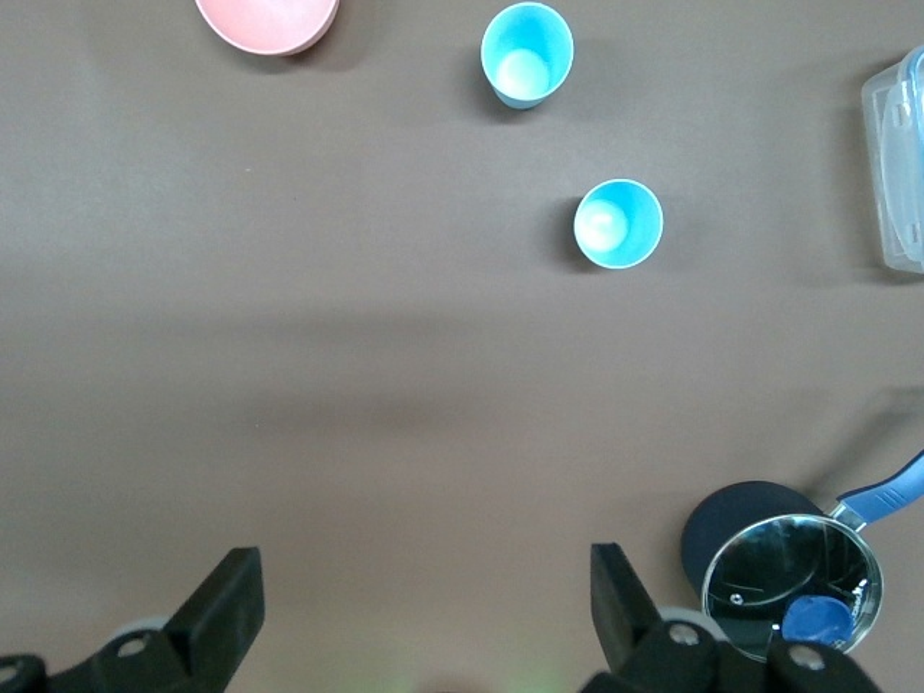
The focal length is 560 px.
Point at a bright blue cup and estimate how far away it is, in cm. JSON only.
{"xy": [527, 44], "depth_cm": 50.7}
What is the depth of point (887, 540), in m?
0.60
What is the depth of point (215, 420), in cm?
63.1
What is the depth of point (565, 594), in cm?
64.3
